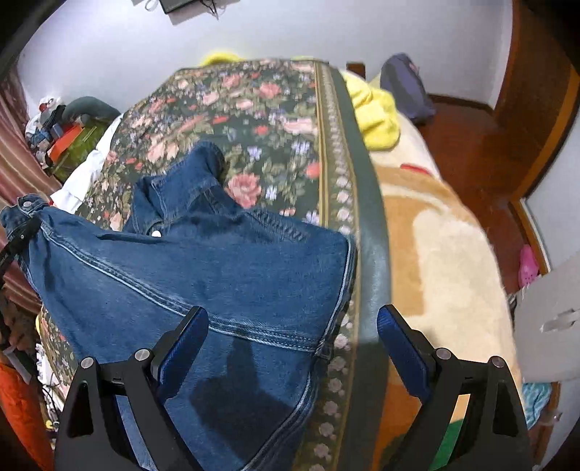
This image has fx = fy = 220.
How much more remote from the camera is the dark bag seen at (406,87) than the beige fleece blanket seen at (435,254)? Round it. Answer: 30 inches
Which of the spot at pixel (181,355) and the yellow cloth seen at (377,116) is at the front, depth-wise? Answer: the spot at pixel (181,355)
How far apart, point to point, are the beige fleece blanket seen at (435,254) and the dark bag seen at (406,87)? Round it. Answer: 51 inches
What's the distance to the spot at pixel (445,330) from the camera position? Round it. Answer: 5 inches
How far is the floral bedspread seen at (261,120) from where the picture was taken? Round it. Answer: 12 inches
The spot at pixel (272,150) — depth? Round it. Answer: 10 inches
